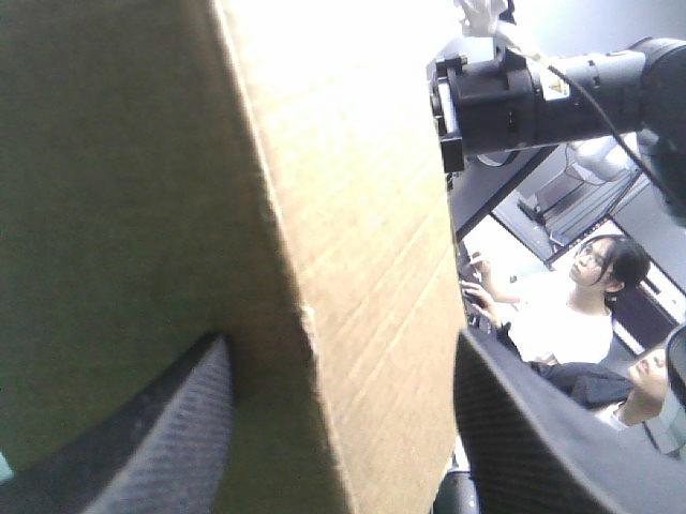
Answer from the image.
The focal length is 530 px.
Which way should I jog the tool to line it up with the box at (222, 165), left or right? left
please estimate depth for the box at (222, 165)
Roughly is fine. ~0.10 m
in my own camera frame should I move up or down so I'm pointing straight at the box at (222, 165) up
